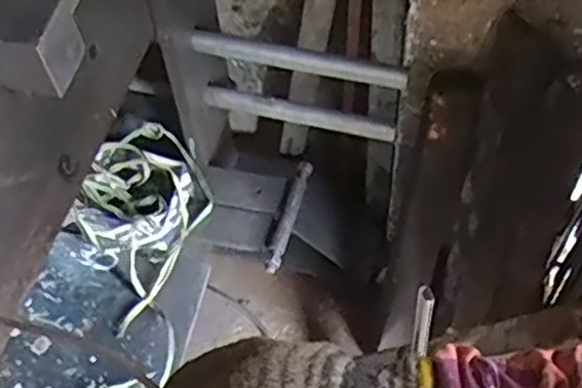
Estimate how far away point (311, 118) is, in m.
0.908
